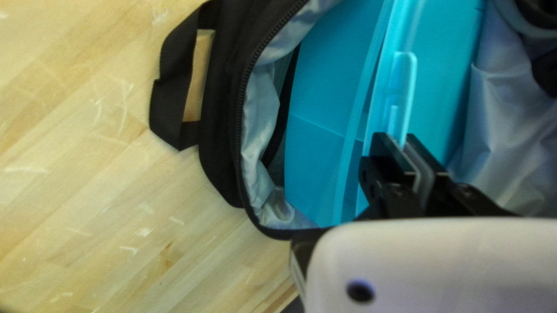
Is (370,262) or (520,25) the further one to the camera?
(520,25)

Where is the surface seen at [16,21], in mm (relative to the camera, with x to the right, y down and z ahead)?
(-150, -77, 179)

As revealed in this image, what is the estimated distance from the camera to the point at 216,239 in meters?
0.355

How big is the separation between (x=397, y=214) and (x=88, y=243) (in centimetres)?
27.5

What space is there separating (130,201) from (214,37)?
16.1cm

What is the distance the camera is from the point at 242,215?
1.171 ft

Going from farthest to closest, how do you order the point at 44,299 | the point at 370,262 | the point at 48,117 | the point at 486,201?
the point at 44,299, the point at 48,117, the point at 486,201, the point at 370,262

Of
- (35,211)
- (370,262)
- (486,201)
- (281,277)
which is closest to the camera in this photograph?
(370,262)

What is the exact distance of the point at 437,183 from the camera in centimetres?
12.4

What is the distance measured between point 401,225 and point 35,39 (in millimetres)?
227

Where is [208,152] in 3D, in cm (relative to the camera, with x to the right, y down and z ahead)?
(-5.6, 0.0, 26.6)

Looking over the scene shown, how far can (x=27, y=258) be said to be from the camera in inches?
9.98

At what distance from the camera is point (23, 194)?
0.227 meters

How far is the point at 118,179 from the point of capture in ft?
0.847

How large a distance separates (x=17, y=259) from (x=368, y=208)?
28.6cm

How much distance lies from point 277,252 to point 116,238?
21.8cm

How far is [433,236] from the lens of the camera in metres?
0.084

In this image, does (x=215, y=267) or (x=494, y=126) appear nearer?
(x=494, y=126)

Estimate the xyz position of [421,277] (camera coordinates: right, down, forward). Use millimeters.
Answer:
(35, 29, 70)

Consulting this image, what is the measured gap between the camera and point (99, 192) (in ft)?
0.839

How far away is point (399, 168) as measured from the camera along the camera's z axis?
5.23 inches

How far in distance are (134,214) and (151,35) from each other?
0.529 feet

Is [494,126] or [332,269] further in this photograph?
[494,126]
